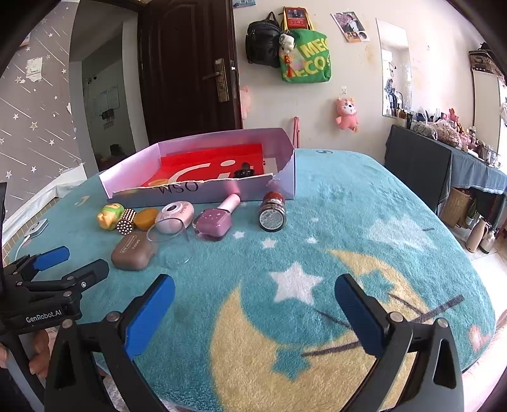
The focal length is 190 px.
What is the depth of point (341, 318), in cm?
11.4
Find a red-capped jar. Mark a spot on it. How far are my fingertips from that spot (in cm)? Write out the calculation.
Where the fingertips would meet: pixel (255, 273), depth ~ 12.9 cm
Red-capped jar: pixel (272, 212), depth ~ 19.3 cm
Ahead = object depth - fingertip depth = 19.3 - 12.9 = 6.4 cm
Right of the fingertips ~ 1.7 cm
Down from the fingertips ~ -4.4 cm
Straight-line distance = sqrt(ahead**2 + right**2 + down**2) = sqrt(6.4**2 + 1.7**2 + (-4.4)**2) = 8.0 cm
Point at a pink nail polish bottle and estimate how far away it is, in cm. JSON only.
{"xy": [216, 218], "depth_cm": 19.9}
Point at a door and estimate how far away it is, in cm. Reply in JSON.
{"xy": [187, 73], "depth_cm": 86.3}
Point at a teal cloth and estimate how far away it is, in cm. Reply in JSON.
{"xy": [332, 222], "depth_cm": 20.8}
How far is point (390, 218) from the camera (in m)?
0.202
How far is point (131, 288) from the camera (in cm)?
14.6
